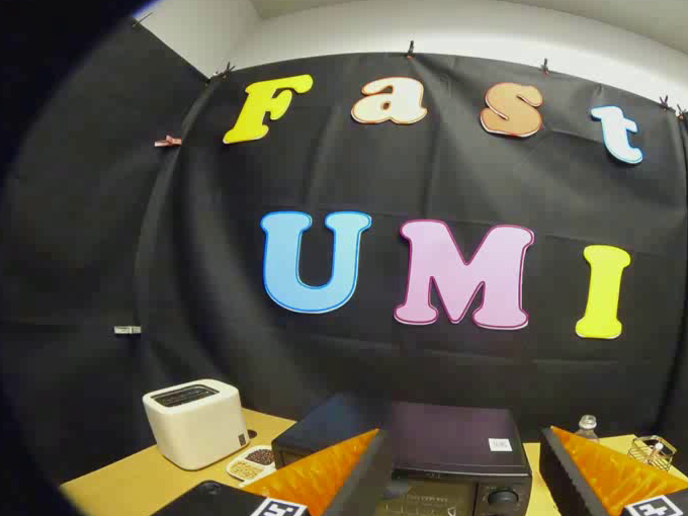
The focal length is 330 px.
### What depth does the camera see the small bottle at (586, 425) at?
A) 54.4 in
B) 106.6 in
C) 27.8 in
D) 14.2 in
D) 14.2 in

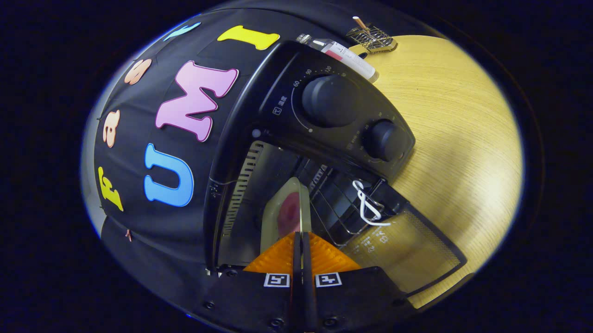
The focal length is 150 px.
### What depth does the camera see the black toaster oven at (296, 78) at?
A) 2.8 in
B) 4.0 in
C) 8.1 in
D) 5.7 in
A) 2.8 in

